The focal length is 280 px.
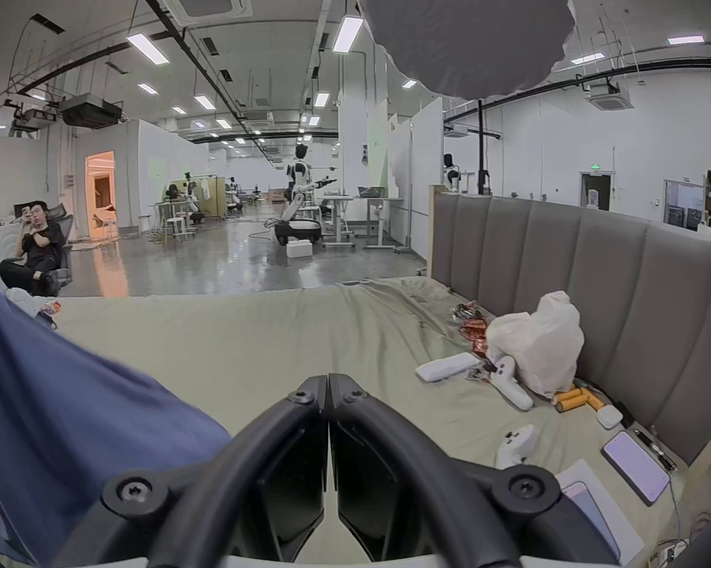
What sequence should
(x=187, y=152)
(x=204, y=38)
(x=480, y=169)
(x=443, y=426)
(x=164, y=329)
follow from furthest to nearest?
1. (x=187, y=152)
2. (x=204, y=38)
3. (x=480, y=169)
4. (x=164, y=329)
5. (x=443, y=426)

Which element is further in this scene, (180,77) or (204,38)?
(180,77)

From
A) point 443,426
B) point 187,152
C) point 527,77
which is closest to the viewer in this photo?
point 443,426

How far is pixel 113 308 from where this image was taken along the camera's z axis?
739mm

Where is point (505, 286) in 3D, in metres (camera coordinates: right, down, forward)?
(0.415, 0.014, 0.694)

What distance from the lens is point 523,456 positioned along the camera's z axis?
31.5cm

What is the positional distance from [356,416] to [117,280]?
376.7 centimetres

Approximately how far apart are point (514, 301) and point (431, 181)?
2.302 meters

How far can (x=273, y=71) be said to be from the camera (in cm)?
535.8

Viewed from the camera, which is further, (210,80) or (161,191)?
(161,191)

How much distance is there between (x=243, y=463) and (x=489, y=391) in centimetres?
54.7

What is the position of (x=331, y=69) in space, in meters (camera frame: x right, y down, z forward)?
(-0.491, -5.033, 5.151)

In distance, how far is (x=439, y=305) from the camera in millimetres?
843

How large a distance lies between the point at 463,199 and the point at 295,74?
281.49 inches

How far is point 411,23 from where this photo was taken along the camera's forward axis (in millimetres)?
701

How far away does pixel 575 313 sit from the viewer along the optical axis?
0.406m

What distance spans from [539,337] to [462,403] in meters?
0.184

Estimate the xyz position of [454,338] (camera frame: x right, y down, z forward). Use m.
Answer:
(0.250, 0.140, 0.662)

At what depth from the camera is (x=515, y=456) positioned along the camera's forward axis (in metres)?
0.307

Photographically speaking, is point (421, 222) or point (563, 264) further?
point (421, 222)

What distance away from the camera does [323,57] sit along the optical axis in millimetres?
4881

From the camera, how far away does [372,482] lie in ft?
0.235

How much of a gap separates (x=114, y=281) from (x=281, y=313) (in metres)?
3.153
